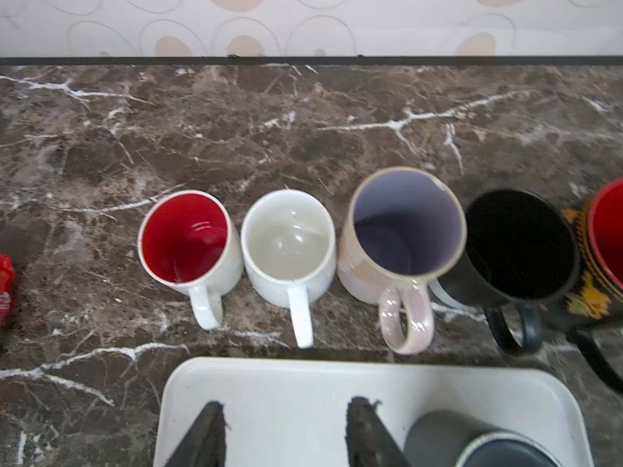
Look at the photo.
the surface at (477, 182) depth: 0.39 m
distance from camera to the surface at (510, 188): 0.27 m
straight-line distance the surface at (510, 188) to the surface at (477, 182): 0.12 m
